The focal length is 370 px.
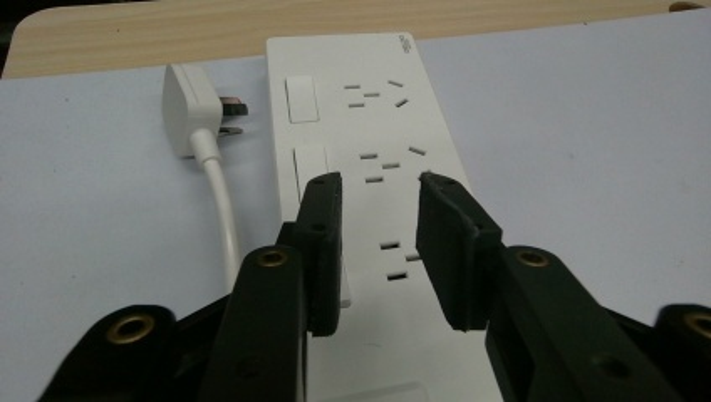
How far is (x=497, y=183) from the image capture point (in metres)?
0.194

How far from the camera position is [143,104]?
0.658 feet

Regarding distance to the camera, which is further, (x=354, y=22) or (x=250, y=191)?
(x=354, y=22)

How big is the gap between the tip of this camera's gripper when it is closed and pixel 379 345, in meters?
0.051

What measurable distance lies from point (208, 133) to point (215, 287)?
0.070 m

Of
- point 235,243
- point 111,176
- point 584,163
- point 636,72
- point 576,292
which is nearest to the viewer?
point 576,292

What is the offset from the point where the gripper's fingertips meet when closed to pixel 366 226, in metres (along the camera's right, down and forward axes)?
(-0.006, 0.009, 0.037)

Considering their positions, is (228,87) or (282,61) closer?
(282,61)

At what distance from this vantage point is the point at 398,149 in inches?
6.65

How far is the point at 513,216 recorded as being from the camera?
0.604ft

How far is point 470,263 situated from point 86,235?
0.552ft

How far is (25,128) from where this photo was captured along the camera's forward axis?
0.613 ft

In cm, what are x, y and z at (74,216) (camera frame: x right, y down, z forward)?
(-12.9, 0.7, 16.6)

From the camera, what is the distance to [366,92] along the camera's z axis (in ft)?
0.606

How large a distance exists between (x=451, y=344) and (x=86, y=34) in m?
0.305

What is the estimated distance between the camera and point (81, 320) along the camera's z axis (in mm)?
145

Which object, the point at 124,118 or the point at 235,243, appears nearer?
the point at 235,243

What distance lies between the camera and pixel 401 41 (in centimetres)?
20.6

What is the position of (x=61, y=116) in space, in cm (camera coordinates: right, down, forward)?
(-15.7, -4.5, 19.2)

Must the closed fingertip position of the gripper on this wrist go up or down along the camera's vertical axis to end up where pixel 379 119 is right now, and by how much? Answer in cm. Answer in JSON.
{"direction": "up", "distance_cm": 4.1}

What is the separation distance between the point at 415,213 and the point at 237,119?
0.114 meters

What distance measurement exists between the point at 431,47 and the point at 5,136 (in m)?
0.246

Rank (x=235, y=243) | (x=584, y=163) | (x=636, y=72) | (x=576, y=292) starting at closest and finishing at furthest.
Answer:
(x=576, y=292)
(x=235, y=243)
(x=584, y=163)
(x=636, y=72)

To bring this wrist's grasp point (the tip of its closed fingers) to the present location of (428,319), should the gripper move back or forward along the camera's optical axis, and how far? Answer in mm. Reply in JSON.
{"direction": "forward", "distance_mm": 21}

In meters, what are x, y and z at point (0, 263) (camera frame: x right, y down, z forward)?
(-0.150, 0.027, 0.153)

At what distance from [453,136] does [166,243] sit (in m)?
0.158

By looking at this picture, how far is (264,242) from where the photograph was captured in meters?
0.168
